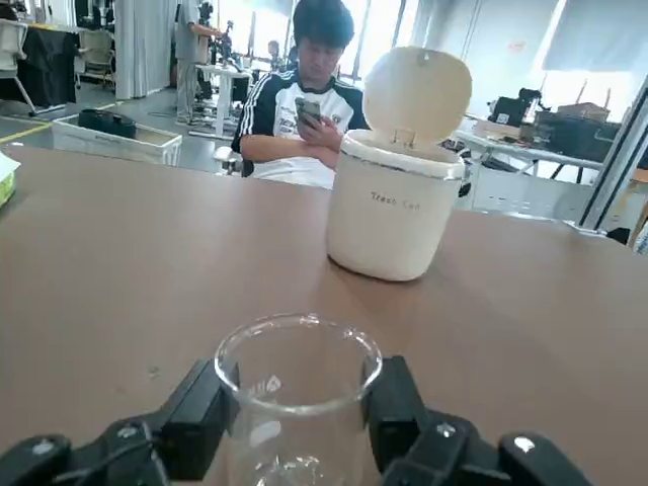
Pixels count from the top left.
The depth of the seated person at (305, 111) is 47.0 in.
In this photo, of the point at (603, 294) and the point at (151, 98), the one closer to the camera is the point at (603, 294).
The estimated depth of the point at (27, 173) from the camera is 20.4 in.
The point at (461, 357) appears at a camera distance of 12.8 in.
From the viewpoint of this photo, the point at (38, 23) is 166.4 in away.
The distance from the camera to the point at (473, 21) minus the distance to the point at (590, 436) comes out to 206.4 in.
The Euclidean distance from the seated person at (305, 111) to the point at (590, 436) measures 43.3 in.
